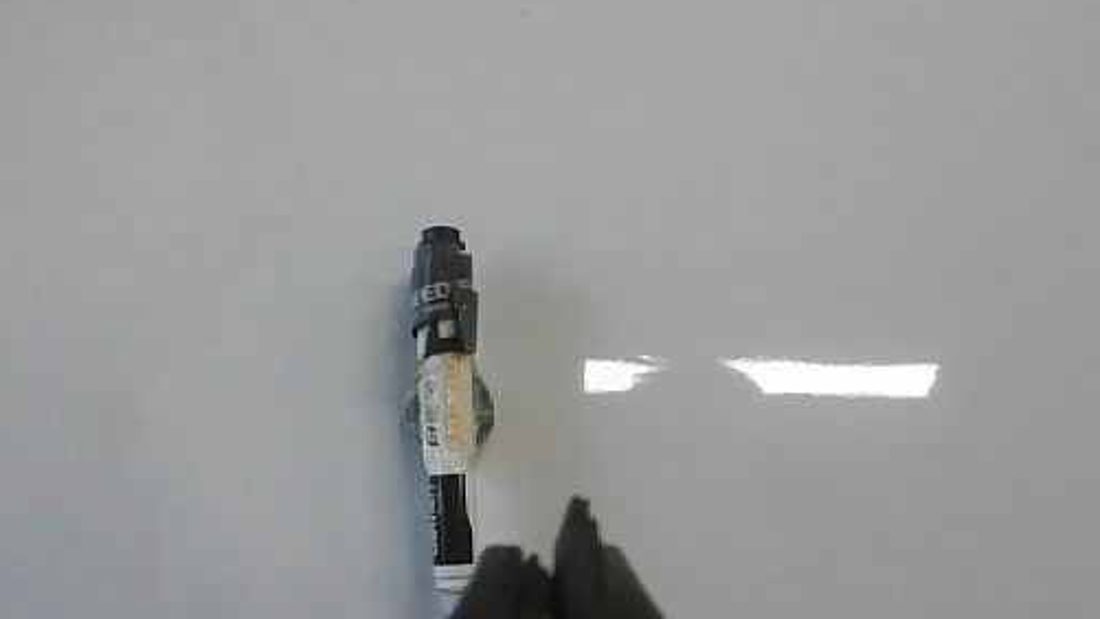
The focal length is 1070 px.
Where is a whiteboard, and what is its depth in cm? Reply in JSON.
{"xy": [907, 143], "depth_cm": 38.1}
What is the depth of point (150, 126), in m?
0.370
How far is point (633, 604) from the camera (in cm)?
10.7
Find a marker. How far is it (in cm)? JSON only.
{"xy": [442, 415], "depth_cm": 34.2}
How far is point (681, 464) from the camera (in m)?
0.368
